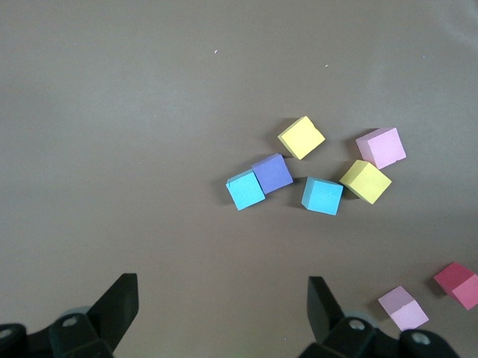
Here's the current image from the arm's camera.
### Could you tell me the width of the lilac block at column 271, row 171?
around 6.1 cm

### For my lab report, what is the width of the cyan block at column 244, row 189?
around 6.0 cm

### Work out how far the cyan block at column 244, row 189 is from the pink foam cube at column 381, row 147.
around 27.7 cm

